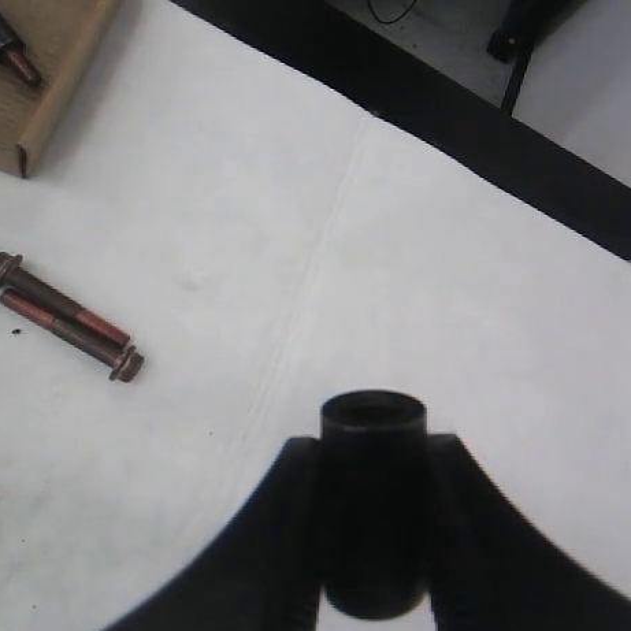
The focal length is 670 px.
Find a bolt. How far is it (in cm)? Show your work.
Pixel: (126, 362)
Endpoints: (20, 316), (137, 370)
Size in pixels = √((137 − 20)² + (370 − 316)²) = 129 px
Real size ≈ 6.4 cm
Distance = focal length × real size ÷ size in pixels = 670 × 6.4 ÷ 129 = 33.2 cm
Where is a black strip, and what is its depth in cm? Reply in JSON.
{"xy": [308, 34], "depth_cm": 44.3}
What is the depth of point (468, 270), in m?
0.45
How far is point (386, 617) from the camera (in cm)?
11.3
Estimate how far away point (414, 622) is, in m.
0.38
